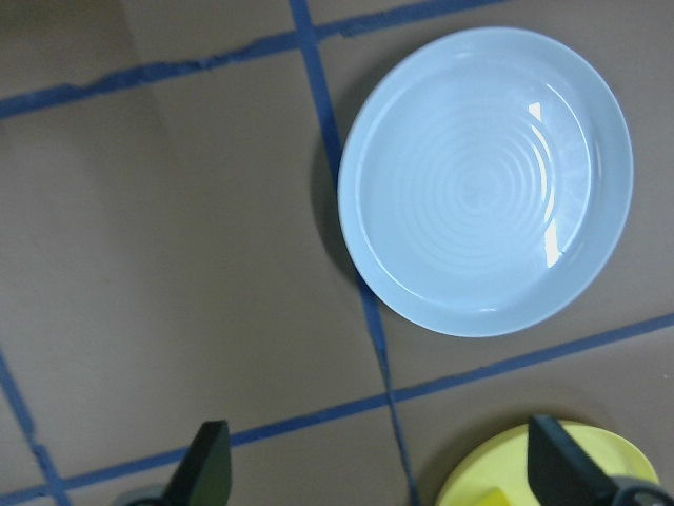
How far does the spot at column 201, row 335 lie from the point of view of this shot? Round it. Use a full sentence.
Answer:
The distance between the lens and the spot at column 201, row 335 is 34 centimetres.
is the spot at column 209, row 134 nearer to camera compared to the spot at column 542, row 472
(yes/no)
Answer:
No.
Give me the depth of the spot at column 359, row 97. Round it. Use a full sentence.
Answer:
Looking through the camera, the spot at column 359, row 97 is about 31 centimetres away.
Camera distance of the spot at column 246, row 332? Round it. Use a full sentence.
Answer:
The depth of the spot at column 246, row 332 is 34 centimetres.
